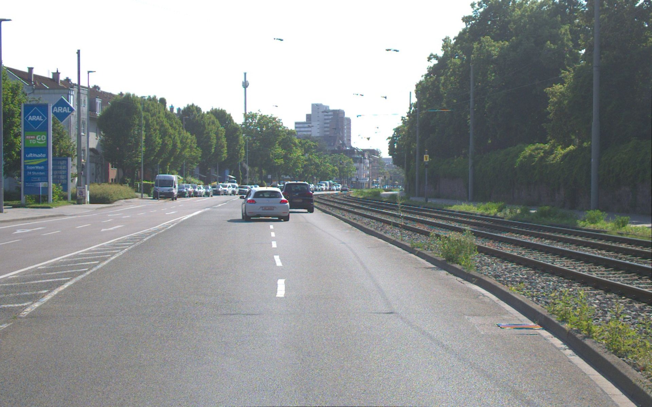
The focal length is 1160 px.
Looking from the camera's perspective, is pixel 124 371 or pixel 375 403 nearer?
pixel 375 403

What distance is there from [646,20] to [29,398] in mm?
51191

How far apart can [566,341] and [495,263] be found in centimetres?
976

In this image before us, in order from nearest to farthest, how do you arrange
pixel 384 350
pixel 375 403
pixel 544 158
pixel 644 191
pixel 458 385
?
pixel 375 403
pixel 458 385
pixel 384 350
pixel 644 191
pixel 544 158

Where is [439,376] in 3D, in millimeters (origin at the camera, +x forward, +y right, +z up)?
(9325, 929, -1415)

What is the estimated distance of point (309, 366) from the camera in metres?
9.70

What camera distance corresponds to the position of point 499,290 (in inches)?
653

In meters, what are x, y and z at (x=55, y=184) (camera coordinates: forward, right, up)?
(78.73, -18.12, 1.00)

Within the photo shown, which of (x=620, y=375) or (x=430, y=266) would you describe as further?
(x=430, y=266)

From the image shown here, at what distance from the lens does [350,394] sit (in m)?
8.41

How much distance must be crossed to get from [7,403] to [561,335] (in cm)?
598

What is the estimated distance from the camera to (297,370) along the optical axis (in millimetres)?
9518

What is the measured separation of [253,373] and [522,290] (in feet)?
22.3

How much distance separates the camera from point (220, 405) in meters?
8.08

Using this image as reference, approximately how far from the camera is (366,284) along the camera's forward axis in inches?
691

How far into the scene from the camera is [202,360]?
9.88 metres

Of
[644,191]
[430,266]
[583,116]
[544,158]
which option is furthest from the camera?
[544,158]

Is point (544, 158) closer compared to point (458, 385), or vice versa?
point (458, 385)

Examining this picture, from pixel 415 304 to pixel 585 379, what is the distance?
5.71 m

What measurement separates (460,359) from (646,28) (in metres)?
48.5

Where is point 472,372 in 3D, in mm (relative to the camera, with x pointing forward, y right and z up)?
(9544, 1217, -1415)

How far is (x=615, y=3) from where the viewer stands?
196 feet

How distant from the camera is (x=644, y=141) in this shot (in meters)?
48.0
